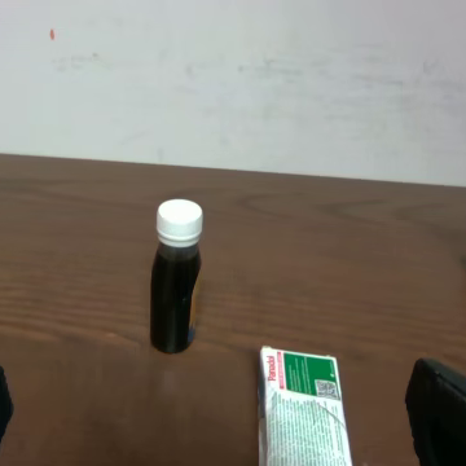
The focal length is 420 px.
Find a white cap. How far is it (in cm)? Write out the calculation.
Pixel: (179, 211)
Edges: (179, 199), (179, 246)
Size in pixels = 246 − 199 = 47 px
Physical size ≈ 3.1 cm
Depth = focal length × physical size ÷ size in pixels = 420 × 3.1 ÷ 47 = 27.7 cm
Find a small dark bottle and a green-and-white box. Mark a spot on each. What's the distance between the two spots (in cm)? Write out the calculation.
Small dark bottle: at (176, 267), depth ≈ 28.0 cm
Green-and-white box: at (303, 432), depth ≈ 23.3 cm
Gap in the image plane ≈ 11.5 cm
Depth gap = 28.0 − 23.3 = 4.7 cm
Distance = √(gap in the image plane² + depth gap²) = √(11.5² + 4.7²) = 12.4 cm
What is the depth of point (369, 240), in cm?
47.6
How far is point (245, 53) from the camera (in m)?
0.537
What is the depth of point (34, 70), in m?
0.560
